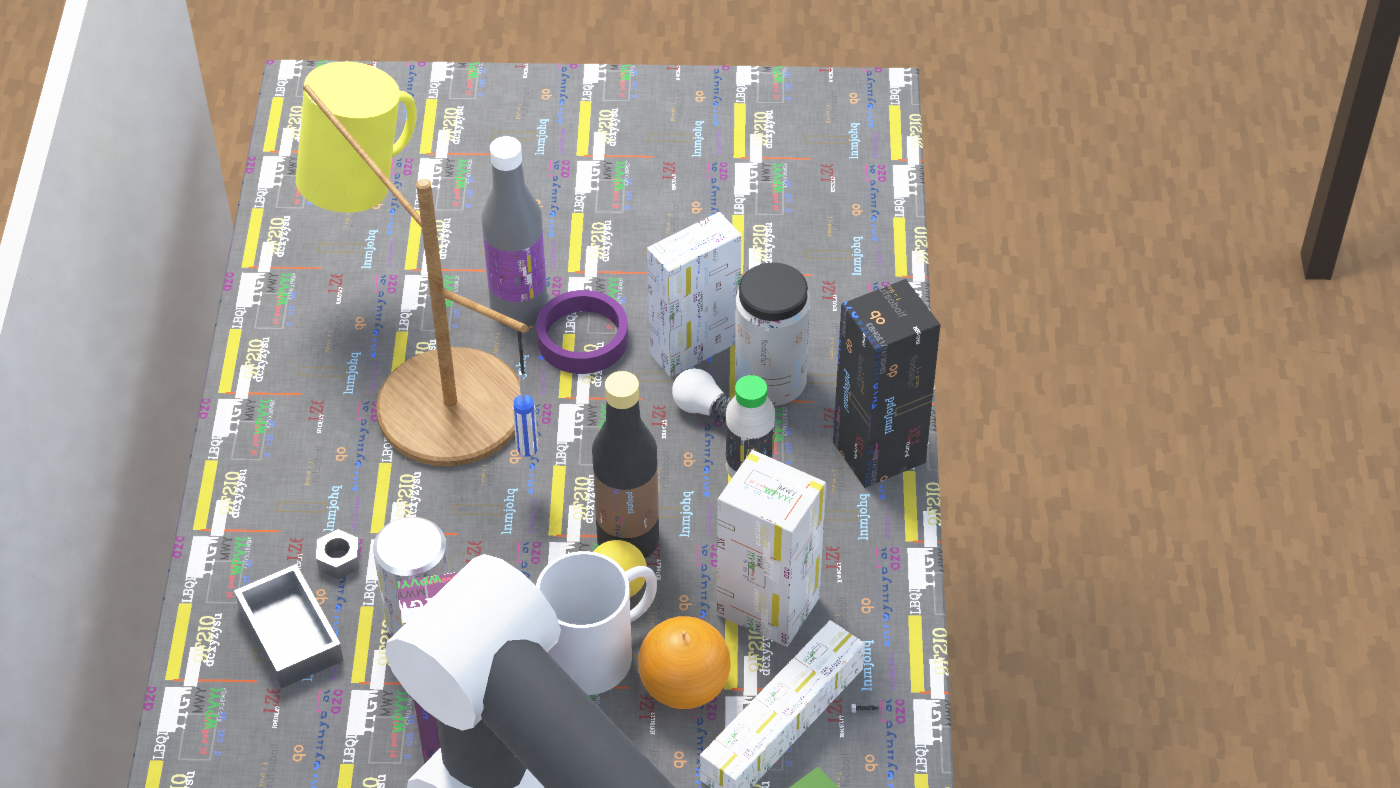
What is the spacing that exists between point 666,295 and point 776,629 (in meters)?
0.356

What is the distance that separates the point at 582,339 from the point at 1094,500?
49.62 inches

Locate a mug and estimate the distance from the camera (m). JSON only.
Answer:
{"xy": [591, 601], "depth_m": 2.351}

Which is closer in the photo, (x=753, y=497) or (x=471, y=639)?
(x=471, y=639)

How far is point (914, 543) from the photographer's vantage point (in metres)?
2.436

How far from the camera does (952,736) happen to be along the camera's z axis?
3.386 meters

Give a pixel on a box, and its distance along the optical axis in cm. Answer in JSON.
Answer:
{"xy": [885, 382], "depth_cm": 236.3}

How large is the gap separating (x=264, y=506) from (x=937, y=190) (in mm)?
1813

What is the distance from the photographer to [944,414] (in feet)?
12.271

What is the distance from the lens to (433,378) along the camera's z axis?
2.551 m

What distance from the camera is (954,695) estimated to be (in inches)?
134.94

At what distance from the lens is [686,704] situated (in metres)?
2.280

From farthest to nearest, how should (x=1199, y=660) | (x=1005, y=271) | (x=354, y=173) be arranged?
1. (x=1005, y=271)
2. (x=1199, y=660)
3. (x=354, y=173)

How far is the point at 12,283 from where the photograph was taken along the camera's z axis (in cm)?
216.9

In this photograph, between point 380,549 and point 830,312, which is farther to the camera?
point 830,312

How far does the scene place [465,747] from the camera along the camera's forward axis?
2014 millimetres

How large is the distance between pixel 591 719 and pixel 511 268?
751 mm

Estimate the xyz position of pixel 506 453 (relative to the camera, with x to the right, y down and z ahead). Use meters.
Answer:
(-0.191, 0.059, 2.507)

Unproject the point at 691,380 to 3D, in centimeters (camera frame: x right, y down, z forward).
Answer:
(-0.8, -1.3, 251.0)
